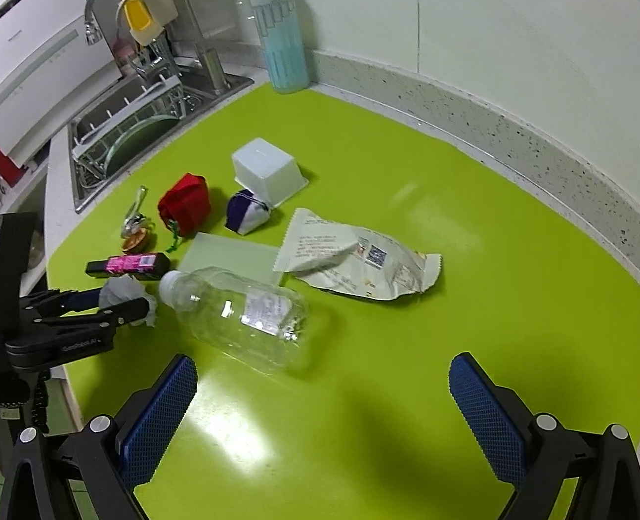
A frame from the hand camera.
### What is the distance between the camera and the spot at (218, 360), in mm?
It's about 229 millimeters away.

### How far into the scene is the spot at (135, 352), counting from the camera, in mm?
Roughly 242 millimeters.

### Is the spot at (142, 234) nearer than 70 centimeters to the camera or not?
Yes.

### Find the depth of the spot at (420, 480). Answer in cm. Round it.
Around 16 centimeters.

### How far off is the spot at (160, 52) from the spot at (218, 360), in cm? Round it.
Roughly 76 centimeters in a straight line.

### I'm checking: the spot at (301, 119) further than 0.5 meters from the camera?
No.

